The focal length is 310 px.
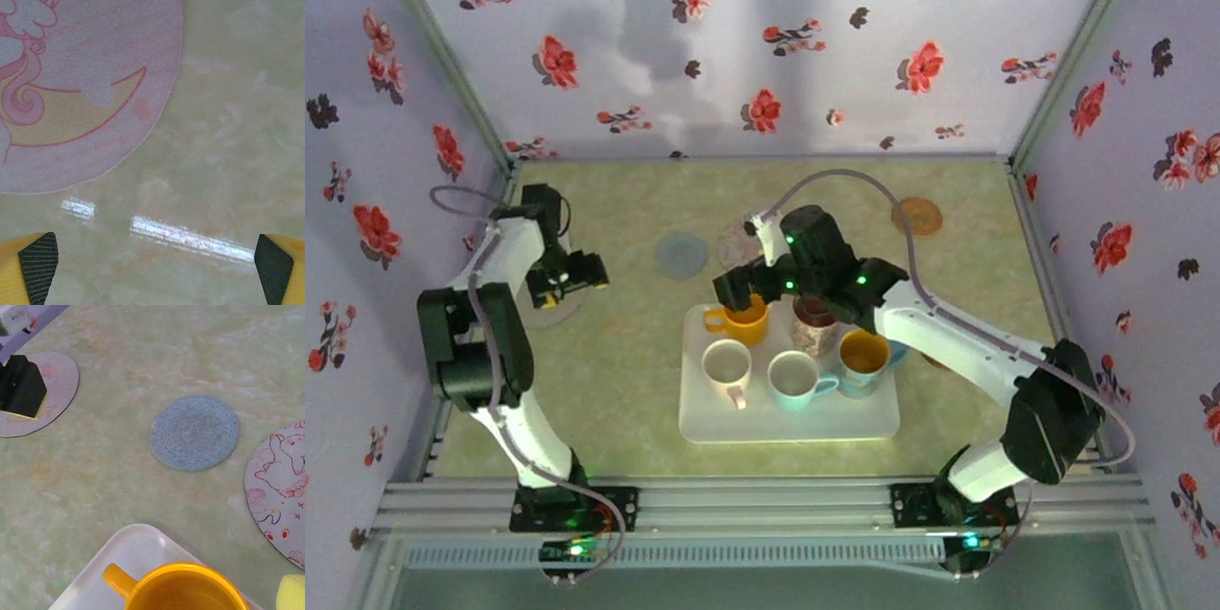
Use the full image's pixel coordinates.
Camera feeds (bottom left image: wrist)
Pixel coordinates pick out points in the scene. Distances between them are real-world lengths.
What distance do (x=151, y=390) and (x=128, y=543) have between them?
0.218 meters

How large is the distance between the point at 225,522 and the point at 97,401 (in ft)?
0.809

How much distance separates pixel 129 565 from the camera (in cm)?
31.0

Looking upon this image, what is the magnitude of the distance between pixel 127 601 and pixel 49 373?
41.0 cm

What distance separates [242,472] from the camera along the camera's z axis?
34.8cm

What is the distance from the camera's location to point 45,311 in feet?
2.109

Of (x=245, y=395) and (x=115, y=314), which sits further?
(x=115, y=314)

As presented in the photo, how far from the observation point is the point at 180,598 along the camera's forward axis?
27.9 centimetres

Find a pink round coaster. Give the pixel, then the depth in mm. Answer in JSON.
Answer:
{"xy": [52, 376], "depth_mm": 496}

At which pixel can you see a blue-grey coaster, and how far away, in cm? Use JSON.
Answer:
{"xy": [195, 432], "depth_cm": 38.3}

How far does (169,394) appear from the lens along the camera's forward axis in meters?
0.428

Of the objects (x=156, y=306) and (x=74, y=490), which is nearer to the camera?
(x=74, y=490)

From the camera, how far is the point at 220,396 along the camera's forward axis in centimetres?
41.0

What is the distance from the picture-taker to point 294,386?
1.298ft

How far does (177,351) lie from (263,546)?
300 mm

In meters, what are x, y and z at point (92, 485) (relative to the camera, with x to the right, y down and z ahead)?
(-0.074, 0.034, 0.374)

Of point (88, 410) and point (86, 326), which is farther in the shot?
point (86, 326)

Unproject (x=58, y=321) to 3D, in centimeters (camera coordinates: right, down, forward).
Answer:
(-17.8, -25.8, 58.1)

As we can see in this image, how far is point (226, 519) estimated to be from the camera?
32.3 cm
